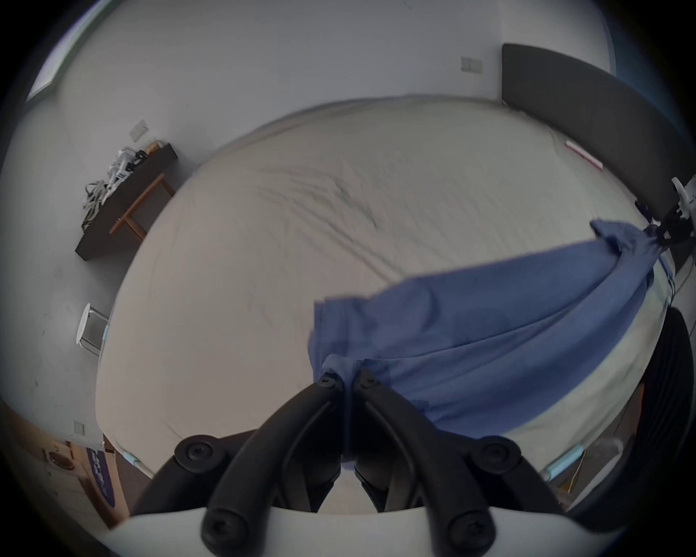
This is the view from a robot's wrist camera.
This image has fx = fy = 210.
Prompt: From where the camera is, is the spot at pixel (349,414) the more distant one compared to the spot at pixel (329,130)?
Response: no

Prompt: From where the camera is, is the spot at pixel (416,390) the more distant one compared to the spot at pixel (246,286)?
Response: no

Prompt: From where the camera is, is the spot at pixel (319,133) the more distant one compared to the spot at pixel (304,380)?
Response: yes

Prompt: Looking at this photo, what's the depth of the spot at pixel (418,248)? A rough figure will do.
Response: I'd estimate 245 mm.

